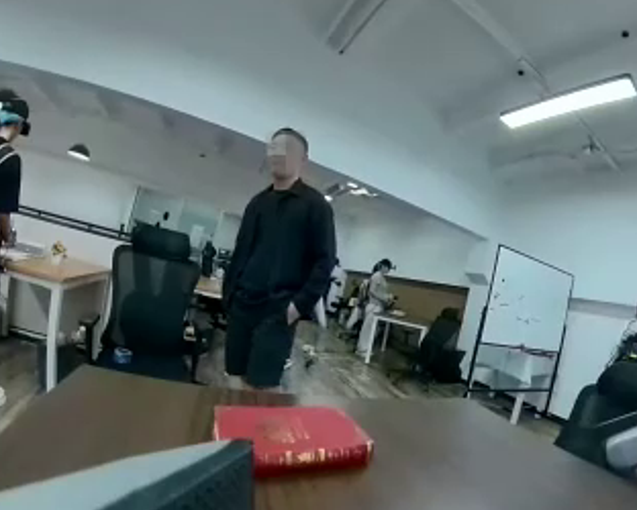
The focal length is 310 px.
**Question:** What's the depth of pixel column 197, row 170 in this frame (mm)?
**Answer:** 5790 mm from the camera.

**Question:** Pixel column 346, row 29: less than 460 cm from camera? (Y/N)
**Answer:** Y.

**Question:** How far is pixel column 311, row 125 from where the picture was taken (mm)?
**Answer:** 3333 mm or so.

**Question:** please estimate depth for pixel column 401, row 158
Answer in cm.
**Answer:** Around 361.7 cm.

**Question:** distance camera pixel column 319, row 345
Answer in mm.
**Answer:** It's 5122 mm away.

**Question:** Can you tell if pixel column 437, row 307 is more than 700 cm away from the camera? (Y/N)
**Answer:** N.

